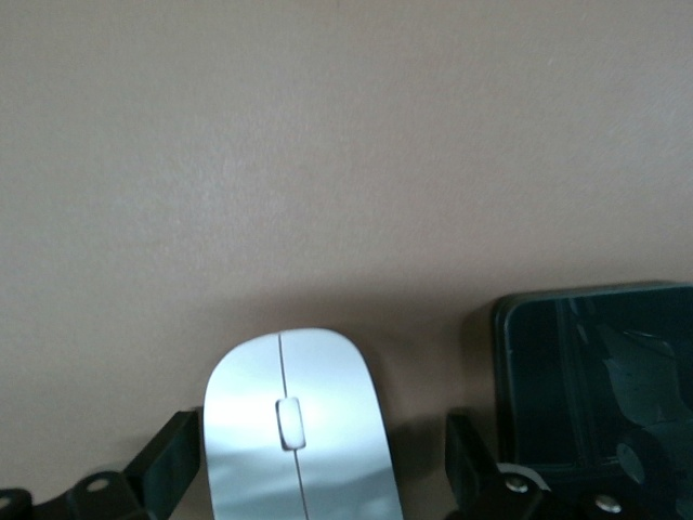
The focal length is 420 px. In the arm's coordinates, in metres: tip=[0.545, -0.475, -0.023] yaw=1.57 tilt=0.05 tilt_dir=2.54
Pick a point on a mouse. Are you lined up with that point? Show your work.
Mouse: at (297, 449)
Spot straight below the gripper: (323, 423)
Offset right in the image ≈ -0.007 m
Offset up in the image ≈ 0.007 m (as if seen from straight overhead; perspective puts the point's pixel below the landing spot)
Image right, in the arm's axes = (cos(yaw), sin(yaw)) = (cos(1.57), sin(1.57)) = (0.001, 1.000)
Image up, in the arm's axes = (-sin(yaw), cos(yaw)) = (-1.000, 0.001)
Move = offset right × image right + offset up × image up = -0.007 × (0.001, 1.000) + 0.007 × (-1.000, 0.001) = (-0.007, -0.007) m
Target = tip + move = (0.545, -0.475) + (-0.007, -0.007) = (0.538, -0.482) m
Length of the move = √((-0.007)² + (-0.007)²) = 0.010 m
Lined up (within 0.02 m)? 0.010 < 0.02, so yes
